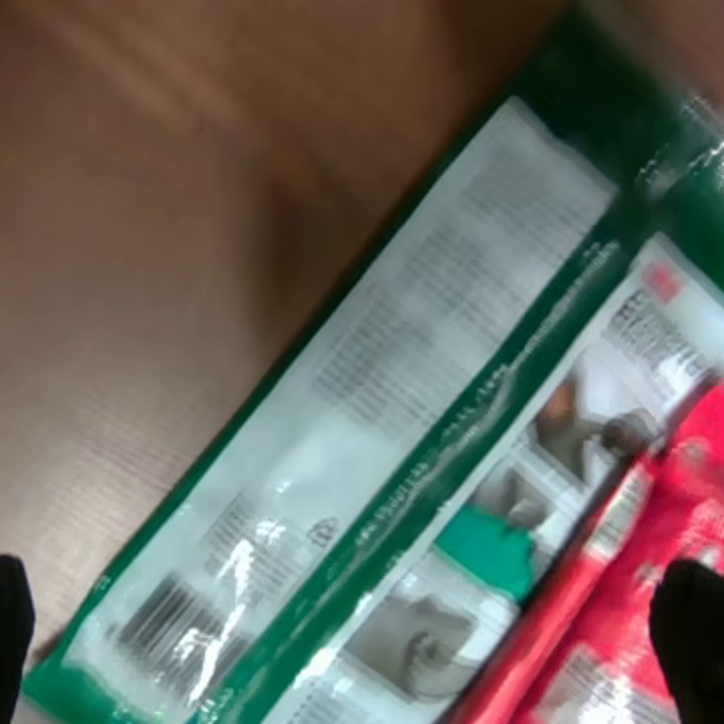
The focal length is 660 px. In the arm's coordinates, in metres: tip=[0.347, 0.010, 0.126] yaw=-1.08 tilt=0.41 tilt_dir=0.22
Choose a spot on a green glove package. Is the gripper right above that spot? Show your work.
Green glove package: pixel (610, 254)
Spot straight below the gripper: (290, 441)
Error right in the picture ≈ 0.109 m
Error up in the picture ≈ 0.063 m
Picture right, in the arm's axes = (cos(yaw), sin(yaw)) = (cos(-1.08), sin(-1.08)) = (0.471, -0.882)
Picture up, in the arm's axes = (-sin(yaw), cos(yaw)) = (0.882, 0.471)
Move = error right * picture right + error up * picture up = 0.109 * (0.471, -0.882) + 0.063 * (0.882, 0.471) = (0.107, -0.066) m
New position = tip + move = (0.347, 0.010) + (0.107, -0.066) = (0.454, -0.056) m
Distance to move = sqrt(0.107^2 + (-0.066)^2) = 0.126 m
Lined up (within 0.02 m)? 0.126 >= 0.02, so no
